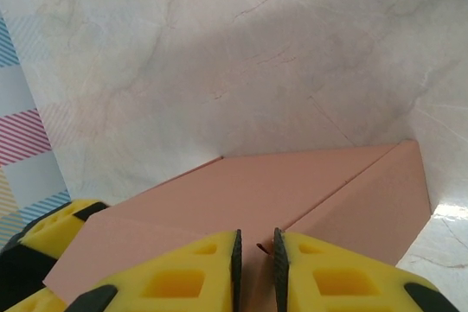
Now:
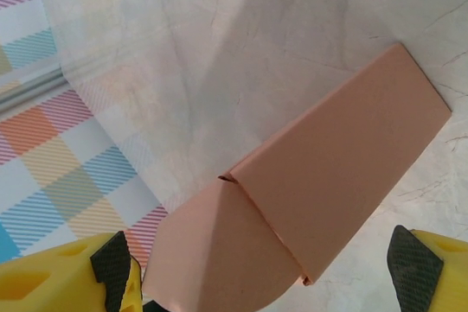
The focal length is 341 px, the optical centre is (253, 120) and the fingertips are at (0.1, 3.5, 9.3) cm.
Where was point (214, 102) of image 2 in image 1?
[186, 78]
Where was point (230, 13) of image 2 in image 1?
[272, 22]
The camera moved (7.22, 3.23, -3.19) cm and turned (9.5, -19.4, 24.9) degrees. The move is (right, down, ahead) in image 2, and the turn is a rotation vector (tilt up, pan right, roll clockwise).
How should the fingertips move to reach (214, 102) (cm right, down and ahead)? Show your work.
Match in image 1: (186, 78)
Lens distortion: small
Without the rotation = (186, 78) rotated by (-9.5, 19.4, -24.9) degrees = (300, 141)
Disparity in x = 300 - 214 = 86 px
Pixels from centre = 300 - 253 = 47 px
Depth = (focal length * move right - pixels from centre * move ahead) / disparity = (341 * 7.22 - 47 * (-3.19)) / 86 = (2462.02 - (-149.93)) / 86 = 2611.95 / 86 = 30.4 cm
Right of the camera = (x - centre x) * depth / focal length = (214 - 253) * 30.4 / 341 = -3.5 cm
Down from the camera = (y - centre y) * depth / focal length = (102 - 120) * 30.4 / 341 = -1.6 cm
Offset = (right, down, depth) - fingertips = (-3.5, -1.6, 30.4) - (0.1, 3.5, 9.3) = (-3.6, -5.1, 21.1) cm
Between the fingers? no
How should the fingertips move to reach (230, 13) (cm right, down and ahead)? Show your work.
Match in image 1: (272, 22)
Lens distortion: small
Without the rotation = (272, 22) rotated by (-9.5, 19.4, -24.9) degrees = (355, 52)
Disparity in x = 355 - 230 = 125 px
Pixels from centre = 355 - 253 = 102 px
Depth = (focal length * move right - pixels from centre * move ahead) / disparity = (341 * 7.22 - 102 * (-3.19)) / 125 = (2462.02 - (-325.38)) / 125 = 2787.4 / 125 = 22.3 cm
Right of the camera = (x - centre x) * depth / focal length = (230 - 253) * 22.3 / 341 = -1.5 cm
Down from the camera = (y - centre y) * depth / focal length = (13 - 120) * 22.3 / 341 = -7.0 cm
Offset = (right, down, depth) - fingertips = (-1.5, -7.0, 22.3) - (0.1, 3.5, 9.3) = (-1.6, -10.5, 13.0) cm
Between the fingers? no
